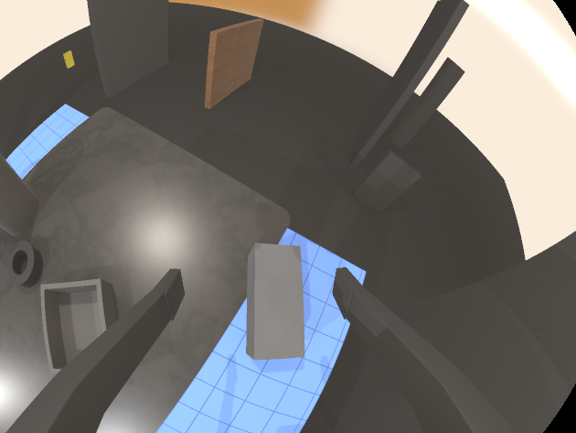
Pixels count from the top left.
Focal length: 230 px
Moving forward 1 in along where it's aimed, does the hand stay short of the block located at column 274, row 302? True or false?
true

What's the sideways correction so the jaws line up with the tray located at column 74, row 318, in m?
0.197 m to the left

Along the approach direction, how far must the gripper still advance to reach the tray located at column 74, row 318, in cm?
about 3.4 cm

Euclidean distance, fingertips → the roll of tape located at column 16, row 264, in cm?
about 30.9 cm

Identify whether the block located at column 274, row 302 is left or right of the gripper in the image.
right

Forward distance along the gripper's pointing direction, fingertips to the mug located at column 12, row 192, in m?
about 0.060 m

